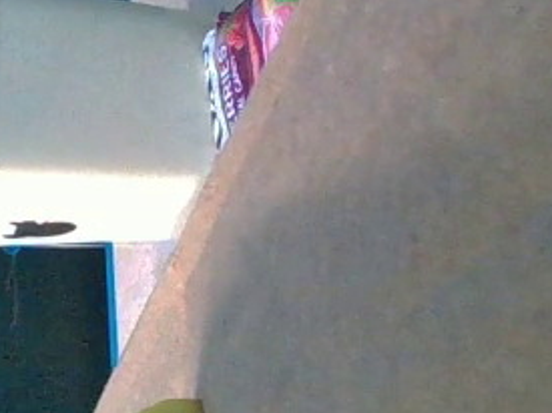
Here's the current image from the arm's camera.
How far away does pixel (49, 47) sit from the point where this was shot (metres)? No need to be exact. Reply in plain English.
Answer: The range from the camera to pixel (49, 47) is 0.39 metres.
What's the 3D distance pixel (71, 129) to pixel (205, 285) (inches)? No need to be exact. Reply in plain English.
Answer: Taking depth into account, pixel (71, 129) and pixel (205, 285) are 12 inches apart.
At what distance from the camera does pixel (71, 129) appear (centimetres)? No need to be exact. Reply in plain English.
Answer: Looking through the camera, pixel (71, 129) is about 39 centimetres away.
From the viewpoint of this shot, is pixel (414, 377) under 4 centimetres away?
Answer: No.
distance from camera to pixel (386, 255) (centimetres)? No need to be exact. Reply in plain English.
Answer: The distance between the lens and pixel (386, 255) is 7 centimetres.
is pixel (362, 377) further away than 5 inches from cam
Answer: No.
